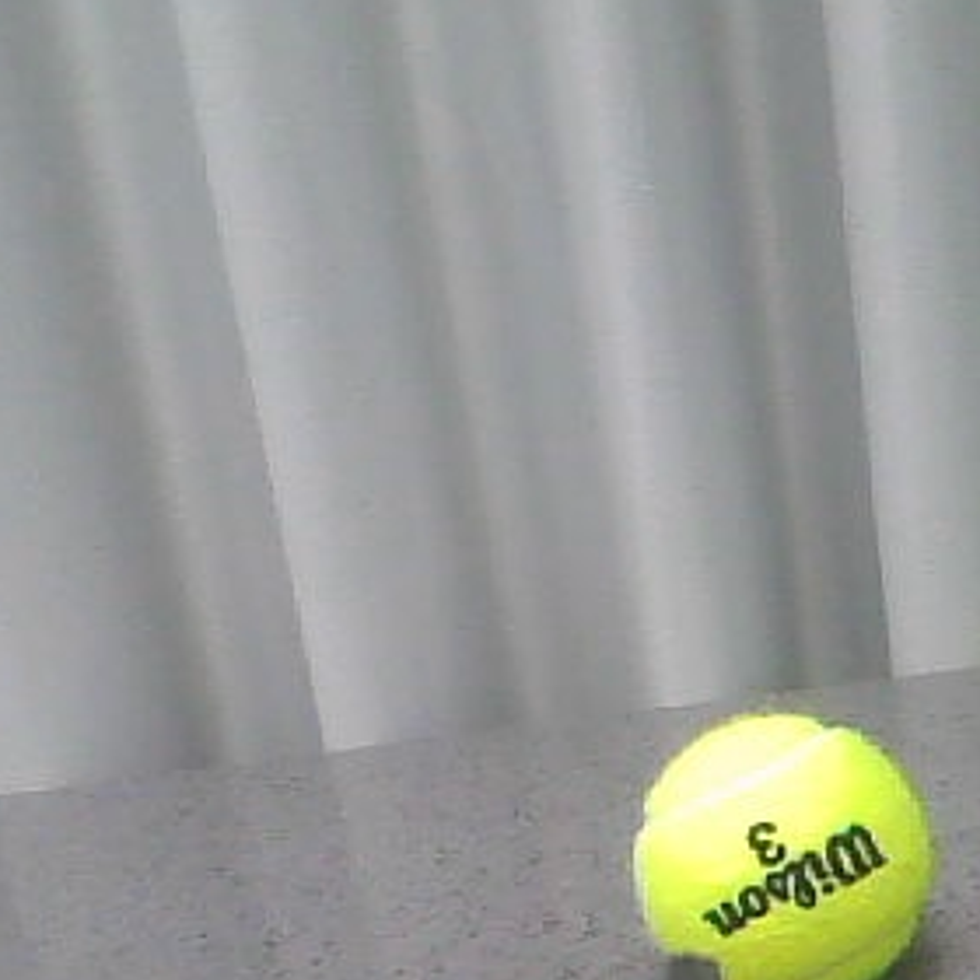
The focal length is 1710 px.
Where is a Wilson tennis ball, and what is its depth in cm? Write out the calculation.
Pixel: (782, 859)
Edge pixels: (646, 818), (925, 898)
Span in pixels = sqrt((925 - 646)^2 + (898 - 818)^2) = 290 px
True span: about 6.4 cm
Distance from the camera = focal length * true span / span in pixels = 1710 * 6.4 / 290 = 37.7 cm
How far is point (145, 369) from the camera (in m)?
0.665
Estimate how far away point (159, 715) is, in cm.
69.7
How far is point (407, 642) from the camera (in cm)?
67.9
